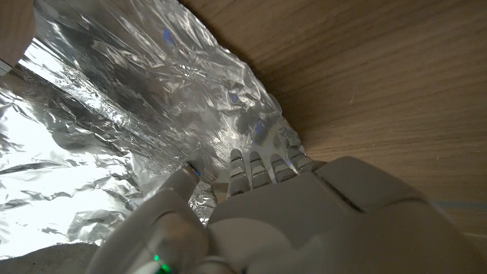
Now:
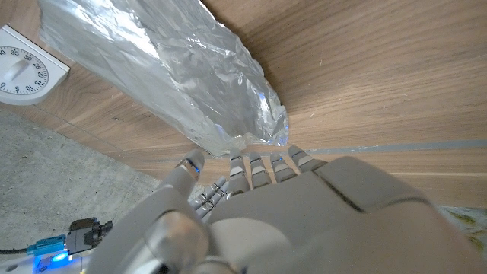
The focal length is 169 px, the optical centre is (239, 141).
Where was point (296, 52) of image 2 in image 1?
[317, 86]
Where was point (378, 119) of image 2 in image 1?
[426, 171]
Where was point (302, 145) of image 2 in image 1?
hidden
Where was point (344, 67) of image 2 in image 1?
[385, 106]
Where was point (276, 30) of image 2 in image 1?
[291, 58]
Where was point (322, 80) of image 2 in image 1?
[351, 121]
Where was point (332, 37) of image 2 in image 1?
[372, 68]
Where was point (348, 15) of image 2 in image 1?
[401, 38]
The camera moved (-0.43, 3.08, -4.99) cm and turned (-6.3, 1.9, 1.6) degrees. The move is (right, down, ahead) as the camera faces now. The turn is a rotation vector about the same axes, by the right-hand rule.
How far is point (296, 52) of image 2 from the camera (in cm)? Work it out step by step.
In image 1: (317, 86)
Lens distortion: small, but non-square pixels can throw off triangulation
Depth ≈ 18.1 cm
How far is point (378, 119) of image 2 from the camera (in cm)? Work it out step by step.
In image 1: (426, 171)
Lens distortion: small
With the camera's turn undone = (426, 171) rotated by (6.3, -1.9, -1.6) degrees = (412, 147)
Disparity in x = 412 − 378 = 34 px
Pixels from centre = 412 − 239 = 173 px
Depth = (focal length × move right − pixels from centre × move ahead) / disparity = (169 × (-0.43) − 173 × (-4.99)) / 34 = (-72.67 − (-863.27)) / 34 = 790.6 / 34 = 23.3 cm
